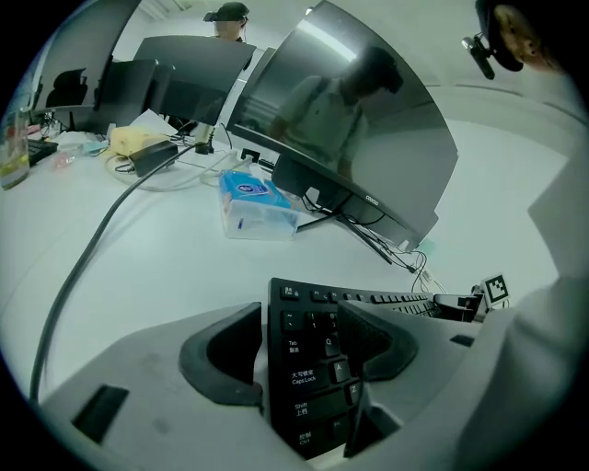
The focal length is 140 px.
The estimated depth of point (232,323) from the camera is 70 mm.
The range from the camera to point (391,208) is 308 mm.
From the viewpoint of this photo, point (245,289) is 118 mm away.
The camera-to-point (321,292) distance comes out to 123 mm.
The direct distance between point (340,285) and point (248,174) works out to 227 mm.
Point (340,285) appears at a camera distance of 185 mm.
